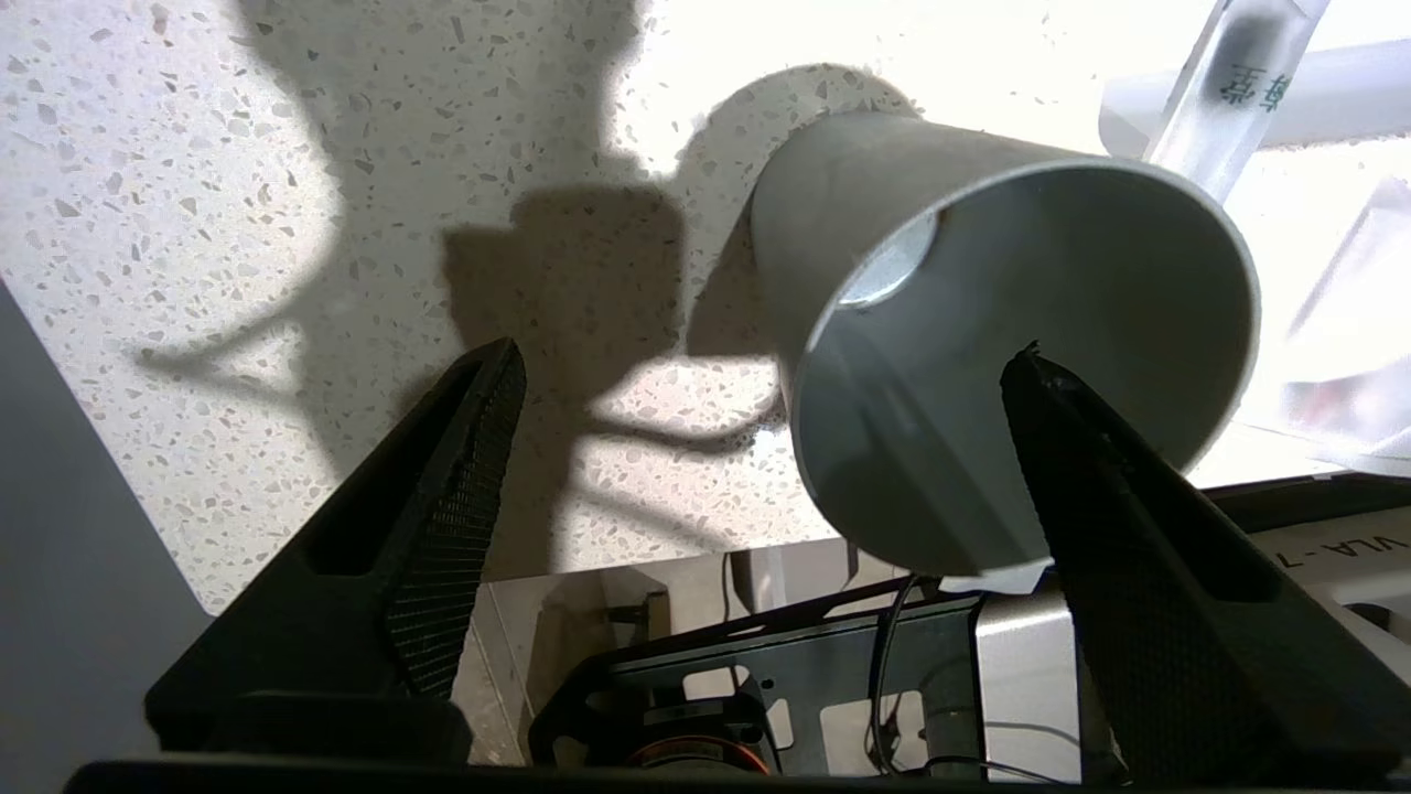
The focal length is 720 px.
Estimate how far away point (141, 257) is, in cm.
20.3
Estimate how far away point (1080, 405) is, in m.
0.102
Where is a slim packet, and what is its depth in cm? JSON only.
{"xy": [1240, 84], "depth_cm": 19.1}
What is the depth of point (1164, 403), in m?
0.134
